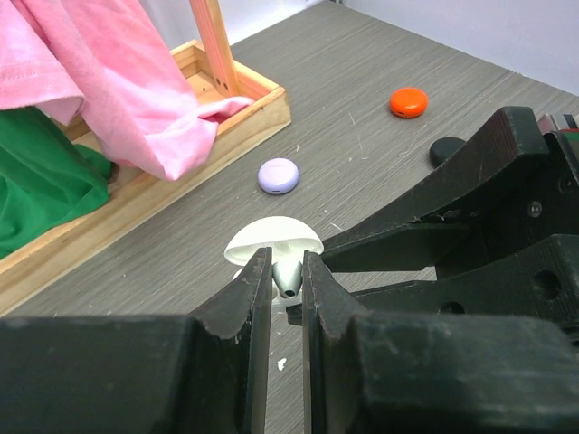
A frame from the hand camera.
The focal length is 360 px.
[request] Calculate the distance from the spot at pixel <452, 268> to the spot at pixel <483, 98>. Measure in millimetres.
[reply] 419 millimetres
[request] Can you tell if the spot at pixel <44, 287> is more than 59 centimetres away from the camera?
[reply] nope
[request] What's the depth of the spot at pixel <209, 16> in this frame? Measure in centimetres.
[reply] 43.2 centimetres
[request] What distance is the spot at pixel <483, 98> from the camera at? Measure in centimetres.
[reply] 48.8 centimetres
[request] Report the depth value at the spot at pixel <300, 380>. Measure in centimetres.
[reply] 29.7 centimetres
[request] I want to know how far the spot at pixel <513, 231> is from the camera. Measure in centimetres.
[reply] 12.7 centimetres
